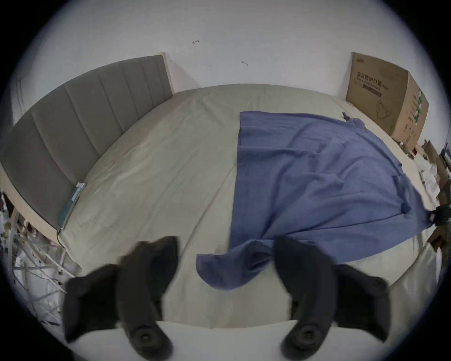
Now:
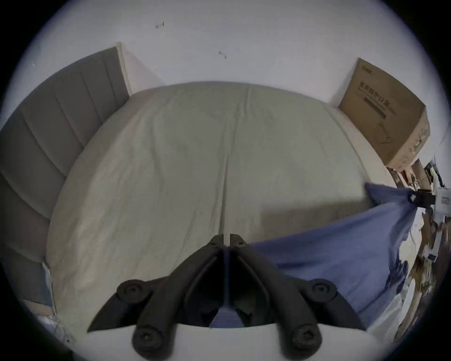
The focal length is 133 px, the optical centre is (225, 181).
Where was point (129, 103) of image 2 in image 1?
[175, 97]
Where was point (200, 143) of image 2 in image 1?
[238, 106]
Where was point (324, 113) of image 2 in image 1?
[327, 99]
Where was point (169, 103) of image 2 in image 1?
[210, 94]
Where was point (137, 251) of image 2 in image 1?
[197, 142]
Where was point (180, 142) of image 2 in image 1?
[224, 105]
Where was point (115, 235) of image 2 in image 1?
[179, 139]
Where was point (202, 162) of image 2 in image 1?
[240, 111]
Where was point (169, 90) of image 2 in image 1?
[206, 89]
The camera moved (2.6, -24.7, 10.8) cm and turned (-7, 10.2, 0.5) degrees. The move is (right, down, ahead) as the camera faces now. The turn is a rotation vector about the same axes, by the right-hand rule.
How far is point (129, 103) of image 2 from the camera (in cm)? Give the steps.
In image 1: (175, 97)
Lens distortion: too large to triangulate
Depth ≈ 49.3 cm
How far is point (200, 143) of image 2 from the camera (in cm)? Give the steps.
In image 1: (238, 106)
Lens distortion: too large to triangulate
Depth ≈ 30.8 cm
